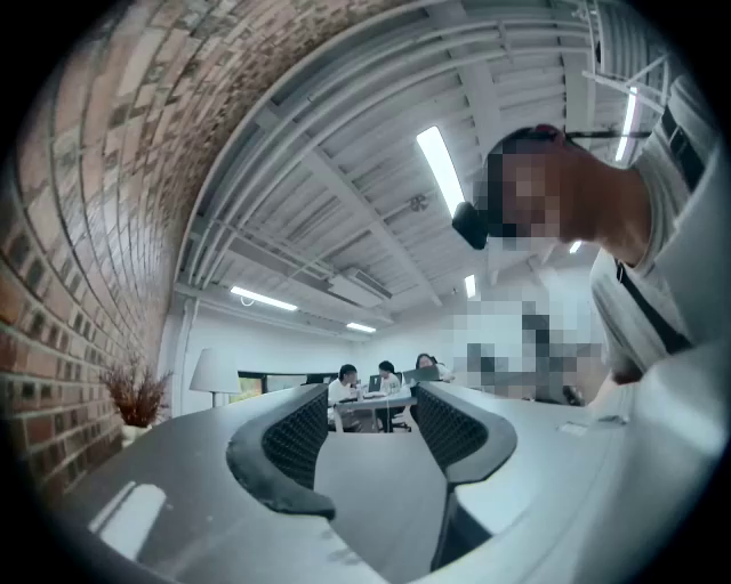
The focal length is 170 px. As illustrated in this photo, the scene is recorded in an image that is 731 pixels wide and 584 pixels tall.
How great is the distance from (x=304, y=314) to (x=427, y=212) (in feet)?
11.217

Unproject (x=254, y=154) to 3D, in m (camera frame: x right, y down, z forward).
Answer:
(-0.855, -1.057, 0.948)

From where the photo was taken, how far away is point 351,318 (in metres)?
4.805

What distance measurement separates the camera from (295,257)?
2374 mm

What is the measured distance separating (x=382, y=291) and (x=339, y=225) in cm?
160.5

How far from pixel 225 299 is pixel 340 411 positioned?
9.073ft

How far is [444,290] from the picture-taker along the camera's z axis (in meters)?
4.597

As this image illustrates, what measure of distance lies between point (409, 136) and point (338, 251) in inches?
72.48

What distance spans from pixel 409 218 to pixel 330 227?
44.01 inches

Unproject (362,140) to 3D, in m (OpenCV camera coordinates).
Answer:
(-0.044, -1.492, 1.347)

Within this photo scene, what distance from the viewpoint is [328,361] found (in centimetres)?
462.6

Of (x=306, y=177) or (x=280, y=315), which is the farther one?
(x=280, y=315)

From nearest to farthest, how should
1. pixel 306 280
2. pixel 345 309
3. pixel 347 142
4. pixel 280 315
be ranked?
pixel 347 142, pixel 306 280, pixel 280 315, pixel 345 309

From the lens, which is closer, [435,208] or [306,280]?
[435,208]

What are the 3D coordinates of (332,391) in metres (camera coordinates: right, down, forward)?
(-0.437, 1.258, 2.005)

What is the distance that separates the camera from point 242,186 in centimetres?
120.7

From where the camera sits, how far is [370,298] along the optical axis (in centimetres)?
354.7

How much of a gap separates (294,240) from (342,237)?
70.2 centimetres

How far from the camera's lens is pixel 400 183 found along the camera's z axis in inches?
71.24

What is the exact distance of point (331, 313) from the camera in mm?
4340

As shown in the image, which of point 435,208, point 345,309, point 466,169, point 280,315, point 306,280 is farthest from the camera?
point 345,309

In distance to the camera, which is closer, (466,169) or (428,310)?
(466,169)

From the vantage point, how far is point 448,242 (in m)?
2.847
